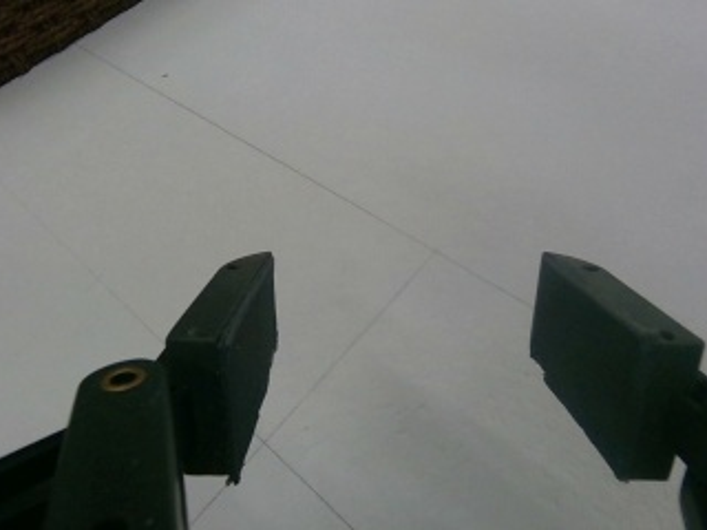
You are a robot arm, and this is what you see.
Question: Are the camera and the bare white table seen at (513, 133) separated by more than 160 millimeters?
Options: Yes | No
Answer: Yes

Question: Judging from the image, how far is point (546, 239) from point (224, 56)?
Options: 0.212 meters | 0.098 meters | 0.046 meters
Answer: 0.212 meters

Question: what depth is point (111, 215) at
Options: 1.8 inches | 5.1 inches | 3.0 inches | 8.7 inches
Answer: 8.7 inches

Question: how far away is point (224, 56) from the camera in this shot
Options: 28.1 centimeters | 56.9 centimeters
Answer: 28.1 centimeters

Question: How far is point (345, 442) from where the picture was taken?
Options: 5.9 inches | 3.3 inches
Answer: 5.9 inches

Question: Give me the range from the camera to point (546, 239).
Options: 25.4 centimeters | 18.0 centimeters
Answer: 18.0 centimeters

